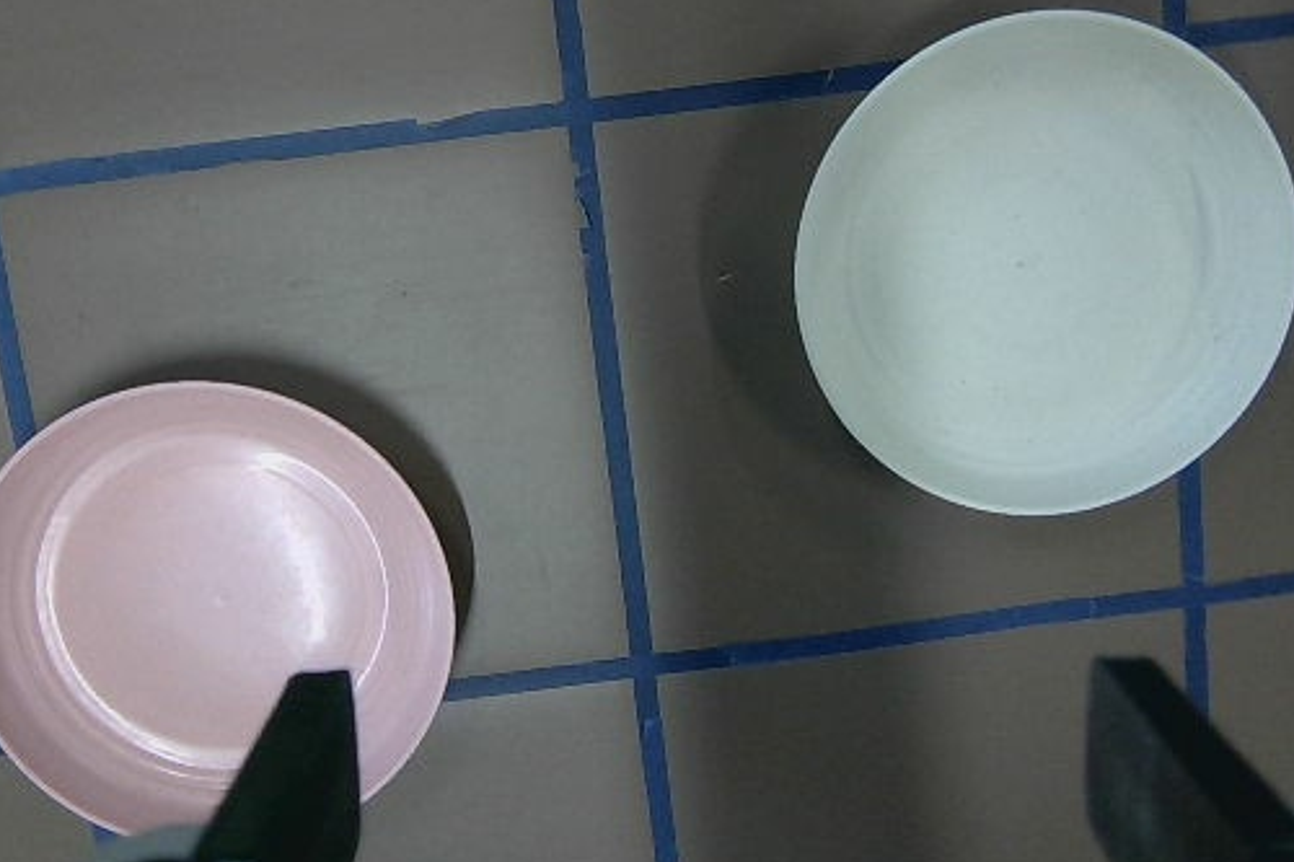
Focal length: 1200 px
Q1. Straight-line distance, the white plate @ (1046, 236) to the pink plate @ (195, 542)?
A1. About 0.376 meters

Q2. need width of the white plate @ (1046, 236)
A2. About 0.199 meters

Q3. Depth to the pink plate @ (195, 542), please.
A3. About 0.504 meters

